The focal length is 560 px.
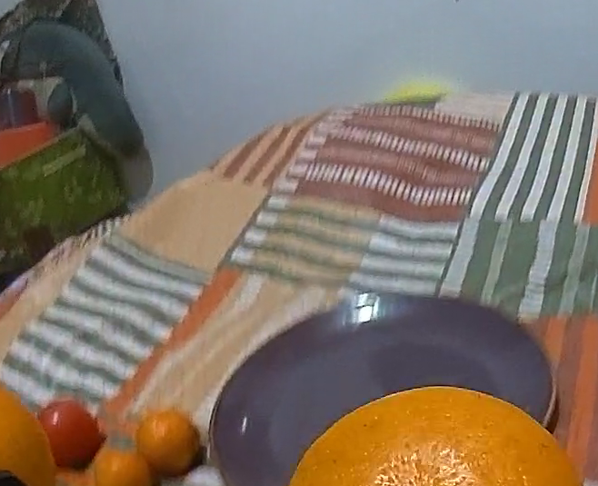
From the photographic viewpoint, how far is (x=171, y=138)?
1.699 m

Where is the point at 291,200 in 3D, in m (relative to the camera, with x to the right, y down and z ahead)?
(-0.009, -0.043, 0.565)

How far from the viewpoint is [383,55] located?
4.423 feet

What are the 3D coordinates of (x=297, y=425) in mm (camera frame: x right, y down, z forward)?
(-2, 102, 307)

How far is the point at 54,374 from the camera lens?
420mm

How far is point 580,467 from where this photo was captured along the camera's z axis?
22.4cm

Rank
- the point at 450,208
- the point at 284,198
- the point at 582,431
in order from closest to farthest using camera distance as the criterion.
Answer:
the point at 582,431, the point at 450,208, the point at 284,198

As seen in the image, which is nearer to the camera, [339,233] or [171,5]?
[339,233]

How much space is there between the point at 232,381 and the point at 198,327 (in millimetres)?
125

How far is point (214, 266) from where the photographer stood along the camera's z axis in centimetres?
51.9

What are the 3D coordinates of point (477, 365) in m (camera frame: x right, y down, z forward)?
(0.102, 0.069, 0.303)

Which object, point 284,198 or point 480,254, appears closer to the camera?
point 480,254

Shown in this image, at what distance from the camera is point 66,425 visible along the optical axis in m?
0.325

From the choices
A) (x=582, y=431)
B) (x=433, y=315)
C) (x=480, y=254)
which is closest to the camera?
(x=582, y=431)

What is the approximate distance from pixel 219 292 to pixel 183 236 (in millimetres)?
85

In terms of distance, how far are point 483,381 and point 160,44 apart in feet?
5.044

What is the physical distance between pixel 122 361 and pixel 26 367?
8.6 cm

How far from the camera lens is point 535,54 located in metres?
1.192

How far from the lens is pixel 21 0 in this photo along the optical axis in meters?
1.665

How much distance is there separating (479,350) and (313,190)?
29.4cm

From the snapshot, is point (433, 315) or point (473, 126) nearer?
point (433, 315)

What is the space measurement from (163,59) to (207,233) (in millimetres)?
1212

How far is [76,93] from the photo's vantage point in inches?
61.43
